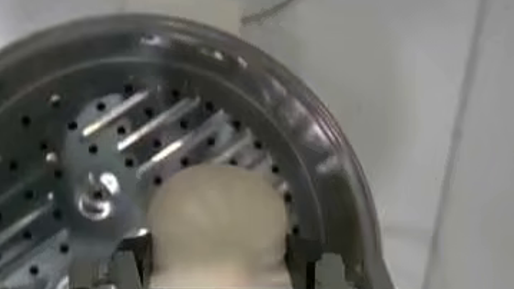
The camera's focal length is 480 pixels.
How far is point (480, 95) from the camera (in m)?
0.554
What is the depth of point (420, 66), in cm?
56.7
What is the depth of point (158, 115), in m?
0.358
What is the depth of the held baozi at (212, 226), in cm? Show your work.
True span ~ 6.8 cm
Edge pixels: (151, 226), (288, 226)
Span in the image = 288 - 151 = 137 px
Depth = focal length * true span / span in the image = 480 * 6.8 / 137 = 23.8 cm
